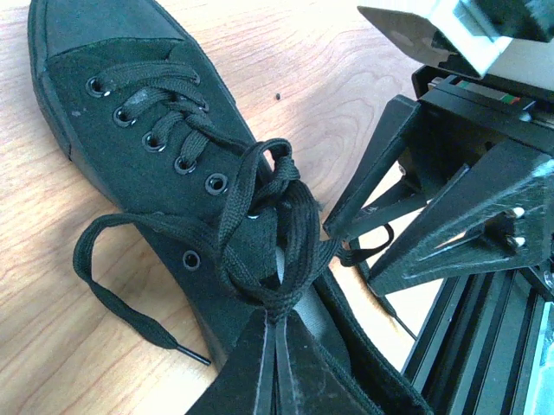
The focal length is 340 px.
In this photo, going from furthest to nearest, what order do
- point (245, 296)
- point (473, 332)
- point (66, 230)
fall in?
point (473, 332) → point (66, 230) → point (245, 296)

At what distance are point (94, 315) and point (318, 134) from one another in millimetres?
183

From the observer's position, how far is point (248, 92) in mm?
234

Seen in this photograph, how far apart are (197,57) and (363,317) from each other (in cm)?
17.7

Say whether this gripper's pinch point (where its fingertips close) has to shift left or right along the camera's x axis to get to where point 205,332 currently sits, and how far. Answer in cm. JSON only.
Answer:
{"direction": "left", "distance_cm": 3.0}

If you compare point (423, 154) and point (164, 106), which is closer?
point (164, 106)

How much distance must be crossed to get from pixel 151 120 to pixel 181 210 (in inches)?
1.66

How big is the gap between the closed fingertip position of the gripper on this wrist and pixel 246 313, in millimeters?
38

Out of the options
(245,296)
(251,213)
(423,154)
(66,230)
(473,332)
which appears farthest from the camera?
(473,332)

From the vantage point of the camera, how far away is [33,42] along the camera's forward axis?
0.143 m

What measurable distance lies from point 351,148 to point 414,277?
136mm

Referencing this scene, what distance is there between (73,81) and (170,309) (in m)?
0.108

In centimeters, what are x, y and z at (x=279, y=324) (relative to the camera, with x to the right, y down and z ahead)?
(0.1, 2.7, 8.0)

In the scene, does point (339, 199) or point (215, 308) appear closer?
point (215, 308)

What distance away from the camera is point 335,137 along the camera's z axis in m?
0.257

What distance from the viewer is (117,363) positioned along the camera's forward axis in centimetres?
14.2

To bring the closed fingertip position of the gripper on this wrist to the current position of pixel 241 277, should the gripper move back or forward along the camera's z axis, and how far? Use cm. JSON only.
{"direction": "forward", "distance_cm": 1.8}

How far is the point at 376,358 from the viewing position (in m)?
0.128

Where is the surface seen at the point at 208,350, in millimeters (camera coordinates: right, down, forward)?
(-31, 67, 159)

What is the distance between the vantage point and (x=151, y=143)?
0.140 metres

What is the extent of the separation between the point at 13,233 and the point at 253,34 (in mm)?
210

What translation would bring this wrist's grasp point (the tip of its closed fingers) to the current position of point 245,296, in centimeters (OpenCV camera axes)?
(-1.0, -0.6, 1.4)

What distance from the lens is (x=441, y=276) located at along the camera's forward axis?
0.153 meters

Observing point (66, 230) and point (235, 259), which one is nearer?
point (235, 259)

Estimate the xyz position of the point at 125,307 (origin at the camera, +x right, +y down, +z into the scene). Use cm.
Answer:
(-6.5, 4.3, 14.8)

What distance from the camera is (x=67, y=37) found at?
0.142m

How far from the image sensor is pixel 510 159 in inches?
4.77
